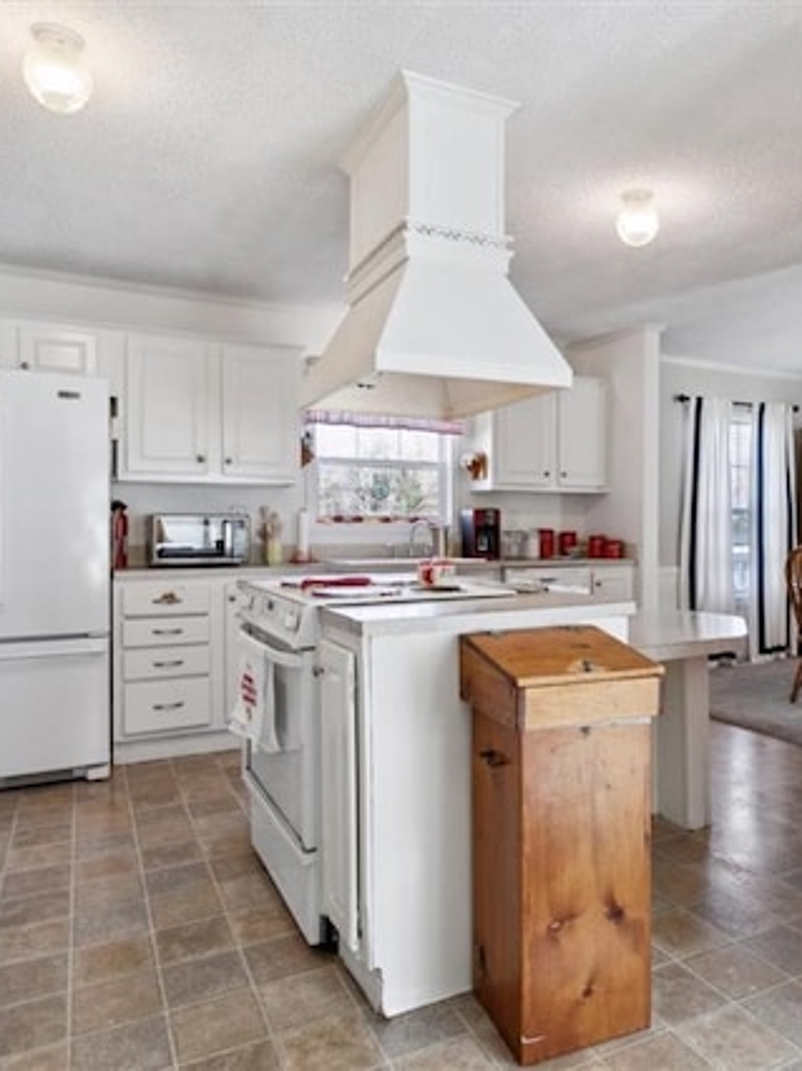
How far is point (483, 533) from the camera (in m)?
5.207
